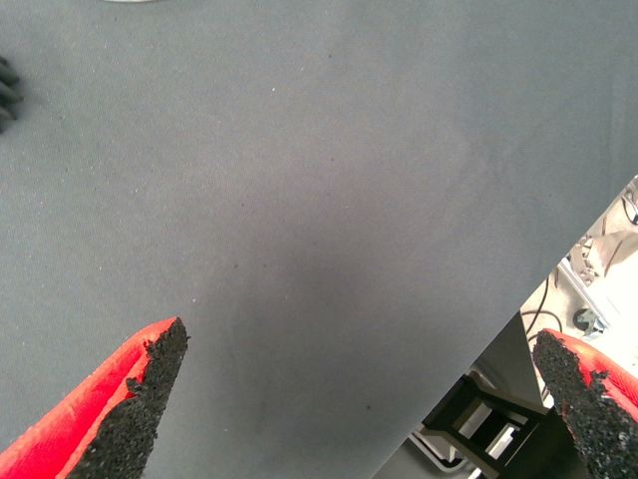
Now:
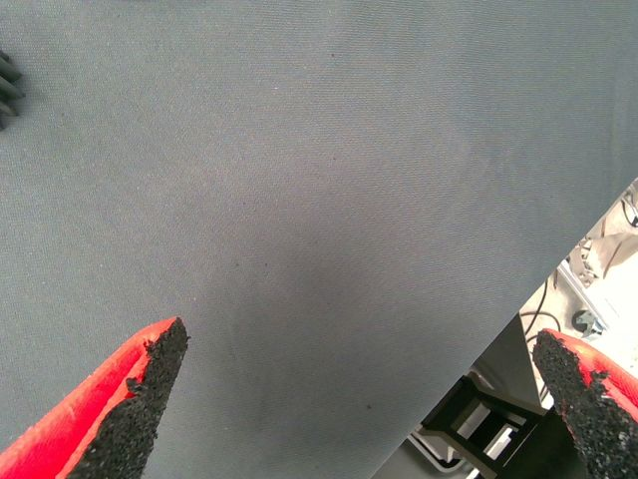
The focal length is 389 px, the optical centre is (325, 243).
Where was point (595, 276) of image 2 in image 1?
[596, 275]
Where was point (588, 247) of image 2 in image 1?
[589, 246]
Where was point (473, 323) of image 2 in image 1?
[472, 323]
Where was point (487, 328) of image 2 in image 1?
[487, 328]
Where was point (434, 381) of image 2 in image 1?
[434, 381]
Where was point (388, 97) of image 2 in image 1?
[386, 97]
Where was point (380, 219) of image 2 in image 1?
[378, 219]
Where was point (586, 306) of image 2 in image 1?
[587, 305]
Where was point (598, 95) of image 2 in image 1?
[596, 93]
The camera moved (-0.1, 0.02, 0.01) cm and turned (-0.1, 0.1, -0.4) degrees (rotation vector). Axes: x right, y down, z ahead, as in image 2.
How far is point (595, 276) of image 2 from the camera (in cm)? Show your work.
Same point in image 1: (596, 275)
Lens distortion: small
Corrected for the turn = (596, 275) rotated by (0.1, -0.1, 0.4) degrees = (595, 276)
Shift in x = 595 − 595 = 0 px, too small to triangulate
Depth by eye ≈ 116.9 cm
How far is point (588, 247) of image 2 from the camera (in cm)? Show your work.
Same point in image 1: (589, 246)
Lens distortion: small
Corrected for the turn = (589, 246) rotated by (0.1, -0.1, 0.4) degrees = (588, 247)
Shift in x = 588 − 588 = 0 px, too small to triangulate
Depth by eye ≈ 116.6 cm
